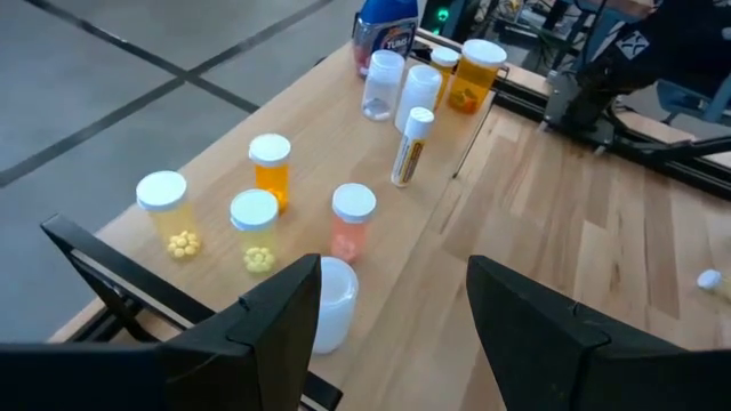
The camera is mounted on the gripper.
If a crop box centered on the white cap at pixel (163, 186) were slid until it was centered on the blue-capped bottle at pixel (386, 22), would it slide left or right? Answer in JSON. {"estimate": "right"}
Would the blue-capped bottle at pixel (386, 22) lead if the white cap at pixel (163, 186) and the blue-capped bottle at pixel (386, 22) got reeled in toward the camera together? Answer in JSON. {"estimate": "no"}
Suppose someone insists the white cap at pixel (163, 186) is not farther from the camera than the blue-capped bottle at pixel (386, 22). Are they right or wrong? Answer in JSON. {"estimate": "right"}
If the blue-capped bottle at pixel (386, 22) tows the white cap at pixel (163, 186) behind it, which way is the pair heading in the image, right or left? Answer in JSON. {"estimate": "right"}
